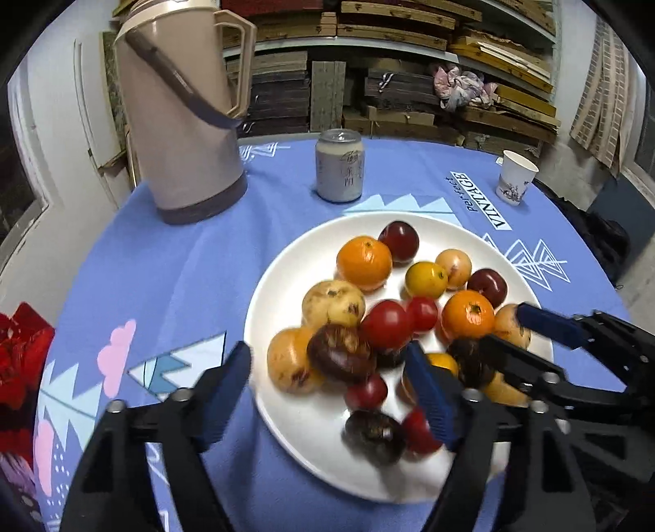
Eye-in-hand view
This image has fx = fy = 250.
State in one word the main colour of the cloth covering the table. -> Blue
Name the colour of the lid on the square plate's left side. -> The plate is round, with no lid.
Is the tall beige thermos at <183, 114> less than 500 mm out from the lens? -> Yep.
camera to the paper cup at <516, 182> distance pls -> 322 mm.
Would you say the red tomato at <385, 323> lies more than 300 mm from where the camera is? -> Nope.
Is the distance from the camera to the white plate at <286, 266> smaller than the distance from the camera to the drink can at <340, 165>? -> Yep.
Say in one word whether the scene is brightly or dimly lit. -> Brightly
